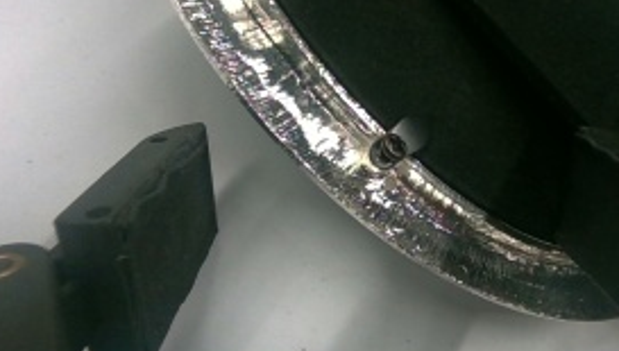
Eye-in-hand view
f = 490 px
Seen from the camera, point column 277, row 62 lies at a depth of 8.5 centimetres.
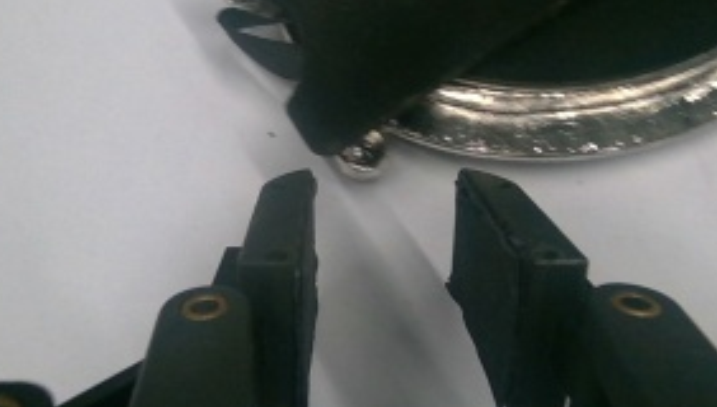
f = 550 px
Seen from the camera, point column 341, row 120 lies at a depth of 11.6 centimetres.
